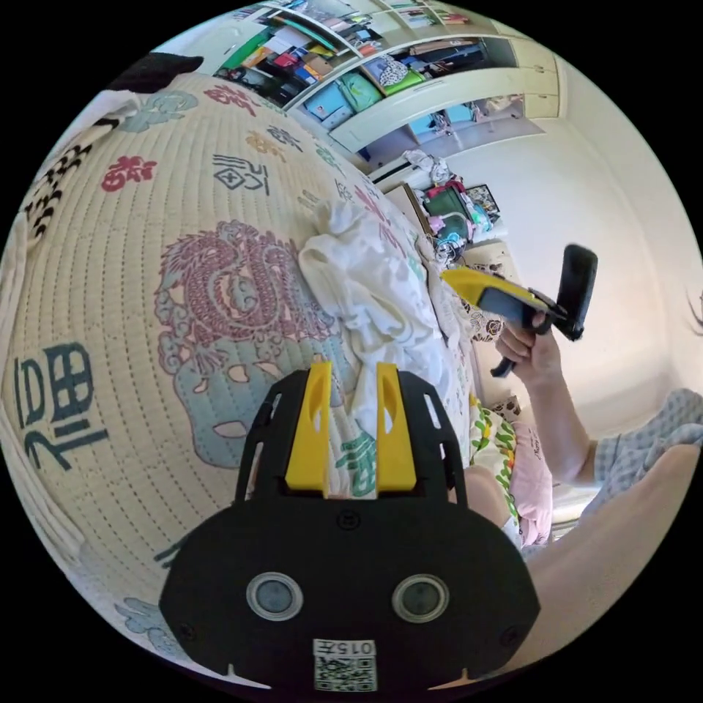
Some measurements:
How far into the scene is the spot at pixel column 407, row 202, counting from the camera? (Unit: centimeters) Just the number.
137.8
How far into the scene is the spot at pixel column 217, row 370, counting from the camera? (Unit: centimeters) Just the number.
12.1
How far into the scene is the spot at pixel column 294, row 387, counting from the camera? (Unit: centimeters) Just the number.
9.6
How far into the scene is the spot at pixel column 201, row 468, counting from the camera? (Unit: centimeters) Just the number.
9.9
